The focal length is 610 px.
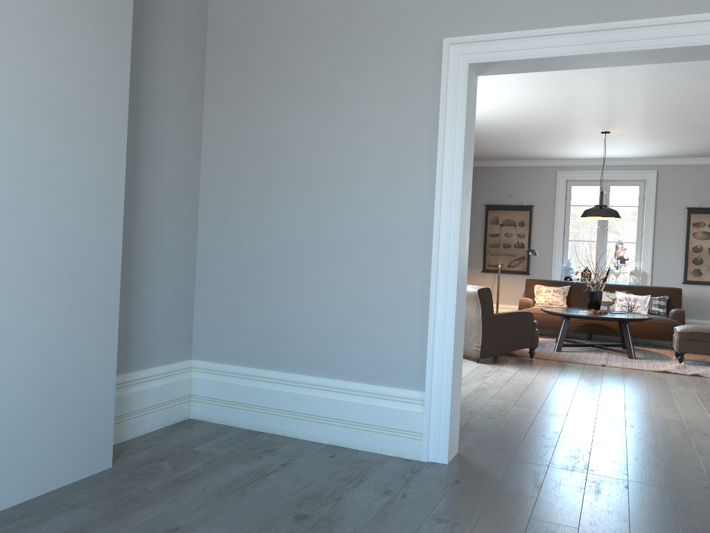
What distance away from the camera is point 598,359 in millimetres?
6996

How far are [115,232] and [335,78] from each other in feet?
4.85

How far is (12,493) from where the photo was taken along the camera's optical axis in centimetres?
242

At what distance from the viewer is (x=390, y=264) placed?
3331 mm

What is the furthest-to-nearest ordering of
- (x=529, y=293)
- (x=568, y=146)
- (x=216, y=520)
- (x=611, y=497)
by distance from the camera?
(x=529, y=293), (x=568, y=146), (x=611, y=497), (x=216, y=520)

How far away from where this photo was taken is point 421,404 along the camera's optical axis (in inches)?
127

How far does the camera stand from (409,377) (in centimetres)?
328

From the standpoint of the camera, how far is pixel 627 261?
950 cm

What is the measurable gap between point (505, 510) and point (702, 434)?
215cm

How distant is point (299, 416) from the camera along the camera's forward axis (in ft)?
11.5

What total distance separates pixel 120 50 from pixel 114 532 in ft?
6.72

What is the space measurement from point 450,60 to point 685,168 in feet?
24.5

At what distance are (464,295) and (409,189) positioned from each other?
65 cm

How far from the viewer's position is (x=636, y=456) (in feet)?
11.4

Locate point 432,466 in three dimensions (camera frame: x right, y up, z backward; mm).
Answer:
(395, -1039, -3143)

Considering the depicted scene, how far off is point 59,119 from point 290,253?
1.44 meters

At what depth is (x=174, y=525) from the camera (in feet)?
7.63

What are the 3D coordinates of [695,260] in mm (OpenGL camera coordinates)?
(5026, 28, -9067)

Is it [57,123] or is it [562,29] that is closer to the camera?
[57,123]

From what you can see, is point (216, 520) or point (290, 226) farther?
point (290, 226)

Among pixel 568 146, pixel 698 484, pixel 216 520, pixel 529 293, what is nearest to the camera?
pixel 216 520

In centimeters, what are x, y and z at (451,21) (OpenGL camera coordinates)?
(50, 125, -321)

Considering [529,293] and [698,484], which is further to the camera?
[529,293]
